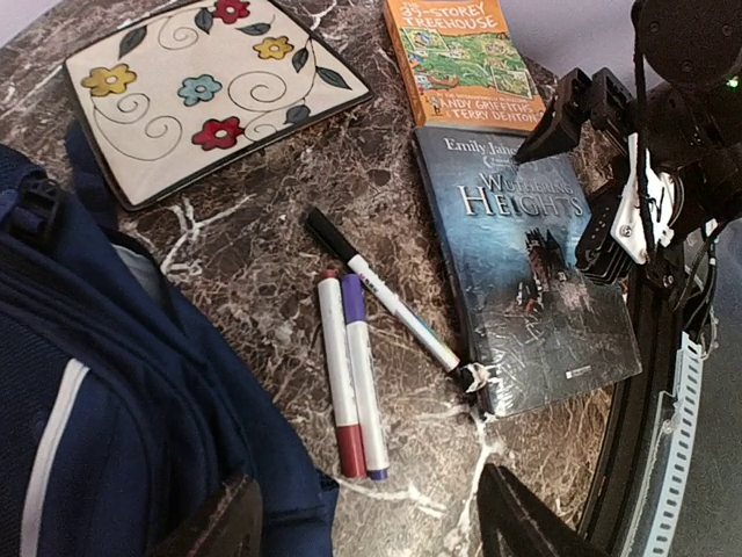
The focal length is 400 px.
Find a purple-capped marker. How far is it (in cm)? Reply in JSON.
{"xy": [362, 384], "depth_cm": 22.0}
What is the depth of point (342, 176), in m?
0.278
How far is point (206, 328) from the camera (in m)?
0.191
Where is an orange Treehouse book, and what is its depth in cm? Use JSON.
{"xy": [464, 59], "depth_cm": 33.2}
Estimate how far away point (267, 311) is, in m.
0.232
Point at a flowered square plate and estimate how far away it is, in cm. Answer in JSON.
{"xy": [198, 94], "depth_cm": 27.1}
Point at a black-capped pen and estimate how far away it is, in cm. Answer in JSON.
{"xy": [385, 298], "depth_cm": 24.2}
